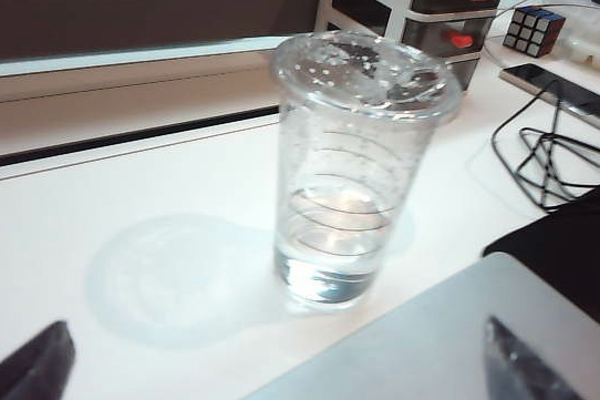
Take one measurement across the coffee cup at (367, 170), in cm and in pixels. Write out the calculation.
Physical size ≈ 14.7 cm
Edge pixels: (365, 33), (369, 284)
Size in the image = √((369 − 365)² + (284 − 33)²) = 251 px
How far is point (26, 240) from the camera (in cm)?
30.3
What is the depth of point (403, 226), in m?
0.375
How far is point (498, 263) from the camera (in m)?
0.326
